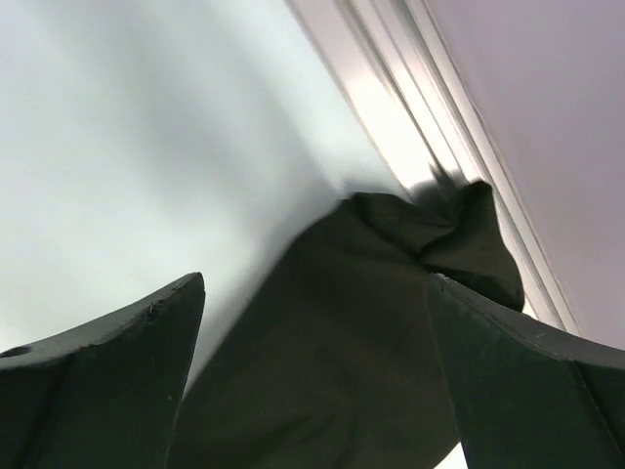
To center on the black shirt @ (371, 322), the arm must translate right.
